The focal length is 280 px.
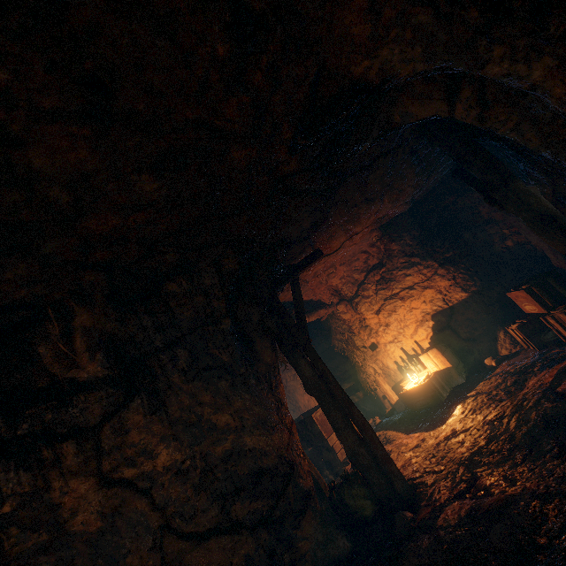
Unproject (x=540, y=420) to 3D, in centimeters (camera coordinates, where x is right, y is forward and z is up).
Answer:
(360, 395, -192)

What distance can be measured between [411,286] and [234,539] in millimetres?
7366

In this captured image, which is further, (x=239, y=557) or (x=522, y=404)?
(x=522, y=404)

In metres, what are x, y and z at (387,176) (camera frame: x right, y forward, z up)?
(2.01, 5.43, 2.04)

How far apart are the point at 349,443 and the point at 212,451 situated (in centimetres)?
223

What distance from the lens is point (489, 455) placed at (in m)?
4.15

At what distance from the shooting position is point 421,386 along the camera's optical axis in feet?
24.4

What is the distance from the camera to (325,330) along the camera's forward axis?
32.6 feet

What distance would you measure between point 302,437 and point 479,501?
509 centimetres

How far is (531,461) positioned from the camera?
3.60 m

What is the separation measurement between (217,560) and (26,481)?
221 centimetres

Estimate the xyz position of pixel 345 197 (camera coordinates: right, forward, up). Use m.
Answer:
(1.15, 5.23, 1.58)

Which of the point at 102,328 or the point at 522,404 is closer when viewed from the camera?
the point at 102,328

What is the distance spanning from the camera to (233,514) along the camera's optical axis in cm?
361

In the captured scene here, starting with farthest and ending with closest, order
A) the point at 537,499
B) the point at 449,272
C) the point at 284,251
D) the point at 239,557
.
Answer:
1. the point at 449,272
2. the point at 284,251
3. the point at 239,557
4. the point at 537,499

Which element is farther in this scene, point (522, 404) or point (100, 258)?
point (522, 404)

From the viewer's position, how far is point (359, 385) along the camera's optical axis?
10.2 metres

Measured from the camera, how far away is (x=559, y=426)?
3.70m

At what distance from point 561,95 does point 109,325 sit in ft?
16.5

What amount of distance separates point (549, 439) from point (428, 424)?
130 inches

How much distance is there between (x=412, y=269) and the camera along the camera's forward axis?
8289mm

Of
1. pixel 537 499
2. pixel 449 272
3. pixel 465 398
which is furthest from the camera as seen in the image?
pixel 449 272

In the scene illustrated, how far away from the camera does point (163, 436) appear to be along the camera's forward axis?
3.49 m
